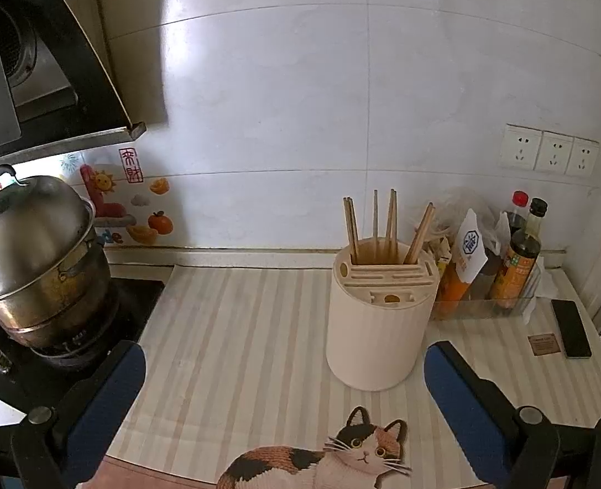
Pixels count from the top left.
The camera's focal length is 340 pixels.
**Question:** What distance is point (94, 410) from the camera at?
A: 7 cm B: 14 cm
**Answer:** A

**Question:** Is point (418, 311) more in the foreground than point (524, 111)?
A: Yes B: No
**Answer:** A

**Question:** Quick check: how far is point (171, 478) from point (524, 111)?
A: 83 cm B: 149 cm
**Answer:** A

**Question:** Of point (171, 478) and point (212, 62), which one is farther from the camera?
A: point (171, 478) B: point (212, 62)
**Answer:** B

